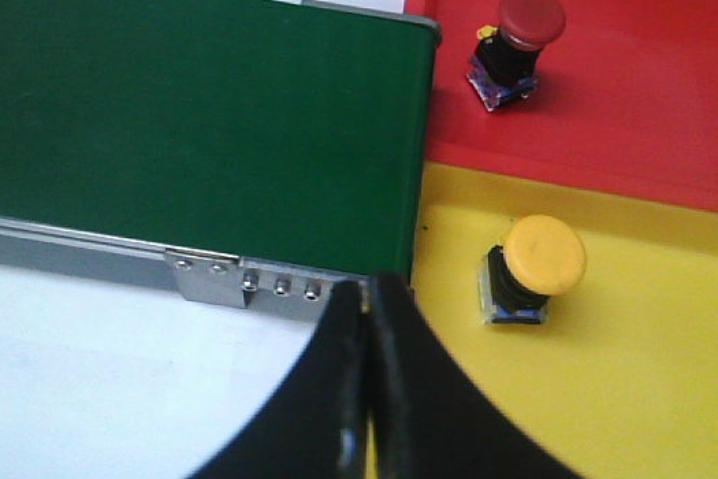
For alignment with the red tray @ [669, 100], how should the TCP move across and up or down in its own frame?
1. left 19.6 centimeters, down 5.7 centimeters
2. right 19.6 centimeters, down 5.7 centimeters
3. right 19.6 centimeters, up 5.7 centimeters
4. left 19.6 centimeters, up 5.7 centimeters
2.
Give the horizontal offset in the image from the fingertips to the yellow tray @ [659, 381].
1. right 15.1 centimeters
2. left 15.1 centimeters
1.
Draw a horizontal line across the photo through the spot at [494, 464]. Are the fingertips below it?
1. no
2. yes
1.
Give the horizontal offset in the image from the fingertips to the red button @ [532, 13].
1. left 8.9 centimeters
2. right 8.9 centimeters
2.
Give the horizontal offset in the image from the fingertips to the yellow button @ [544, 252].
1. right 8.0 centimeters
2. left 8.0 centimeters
1.
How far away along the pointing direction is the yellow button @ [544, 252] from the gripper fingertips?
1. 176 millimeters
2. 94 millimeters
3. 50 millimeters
1.
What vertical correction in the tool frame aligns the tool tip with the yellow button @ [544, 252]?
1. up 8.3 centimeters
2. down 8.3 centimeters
2.
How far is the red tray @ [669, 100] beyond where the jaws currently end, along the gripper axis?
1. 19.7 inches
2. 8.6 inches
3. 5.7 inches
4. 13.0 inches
4.
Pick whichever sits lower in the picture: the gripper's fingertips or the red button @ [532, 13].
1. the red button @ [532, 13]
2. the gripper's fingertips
2.
